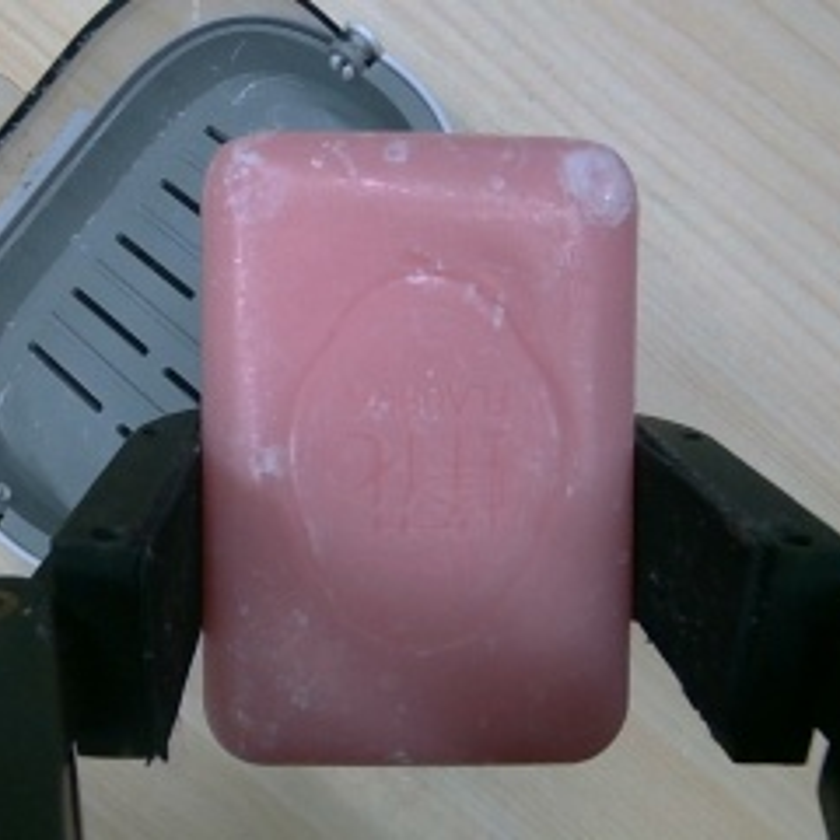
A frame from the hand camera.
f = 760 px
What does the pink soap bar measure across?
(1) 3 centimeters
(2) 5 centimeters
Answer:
2
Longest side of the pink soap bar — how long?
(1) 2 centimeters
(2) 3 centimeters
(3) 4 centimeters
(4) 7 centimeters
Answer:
4
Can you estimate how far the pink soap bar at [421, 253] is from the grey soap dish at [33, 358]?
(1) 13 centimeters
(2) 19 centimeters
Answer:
1
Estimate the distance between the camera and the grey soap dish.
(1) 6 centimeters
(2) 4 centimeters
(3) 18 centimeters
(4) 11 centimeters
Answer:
3
